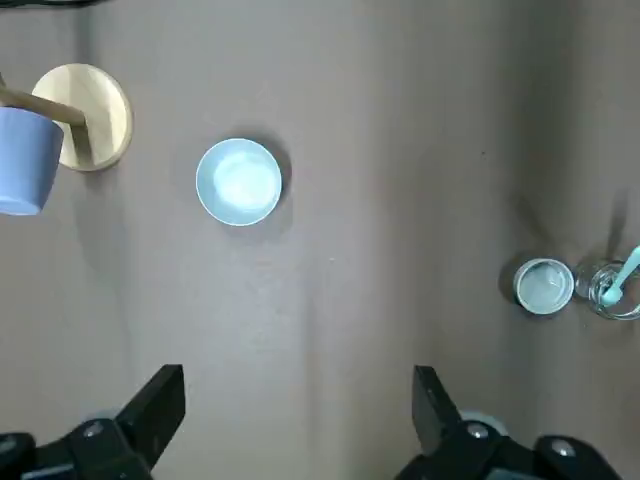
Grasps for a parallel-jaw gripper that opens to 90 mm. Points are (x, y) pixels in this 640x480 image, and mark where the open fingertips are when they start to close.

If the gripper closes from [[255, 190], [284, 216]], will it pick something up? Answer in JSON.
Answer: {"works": true}

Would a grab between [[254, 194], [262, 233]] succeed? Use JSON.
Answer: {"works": true}

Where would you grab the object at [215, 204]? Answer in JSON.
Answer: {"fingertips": [[261, 180], [286, 167]]}

